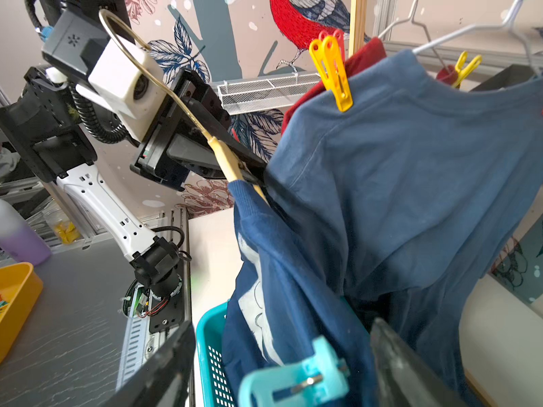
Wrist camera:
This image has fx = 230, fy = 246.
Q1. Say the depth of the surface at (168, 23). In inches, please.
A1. 22.3 inches from the camera.

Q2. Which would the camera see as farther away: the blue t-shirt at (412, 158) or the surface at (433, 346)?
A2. The surface at (433, 346) is deeper.

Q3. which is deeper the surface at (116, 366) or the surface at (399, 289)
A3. Looks like the surface at (116, 366).

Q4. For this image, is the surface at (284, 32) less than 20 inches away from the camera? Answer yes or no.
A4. no

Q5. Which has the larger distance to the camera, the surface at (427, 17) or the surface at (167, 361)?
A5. The surface at (427, 17) is the more distant one.

